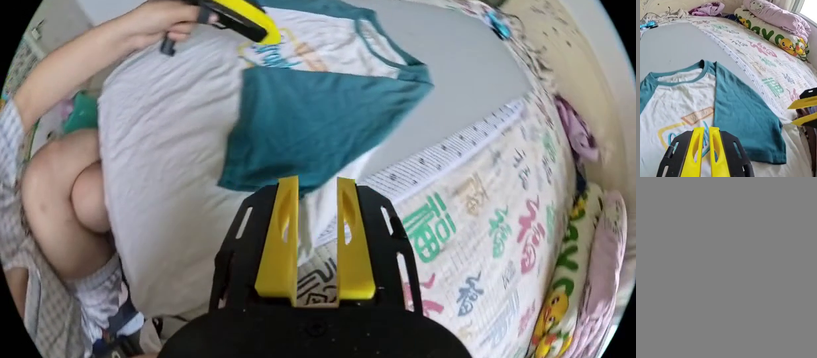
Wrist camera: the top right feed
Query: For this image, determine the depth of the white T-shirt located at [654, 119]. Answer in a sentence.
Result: Its depth is about 7.7 in.
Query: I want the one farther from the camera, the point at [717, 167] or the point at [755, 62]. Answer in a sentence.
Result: The point at [755, 62], it's more distant.
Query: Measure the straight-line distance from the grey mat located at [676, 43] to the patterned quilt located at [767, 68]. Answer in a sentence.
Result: It's about 19.3 in.
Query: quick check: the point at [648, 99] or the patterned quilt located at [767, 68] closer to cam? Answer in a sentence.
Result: The closer one is the point at [648, 99].
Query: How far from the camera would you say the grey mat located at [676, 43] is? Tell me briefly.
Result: Looks like 20.2 in.
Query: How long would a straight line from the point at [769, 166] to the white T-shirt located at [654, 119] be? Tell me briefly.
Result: Around 12.3 in, point to point.
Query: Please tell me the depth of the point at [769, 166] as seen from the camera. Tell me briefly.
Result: Maybe 7.5 in.
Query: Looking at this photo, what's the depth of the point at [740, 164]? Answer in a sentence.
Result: The depth is 2.4 in.
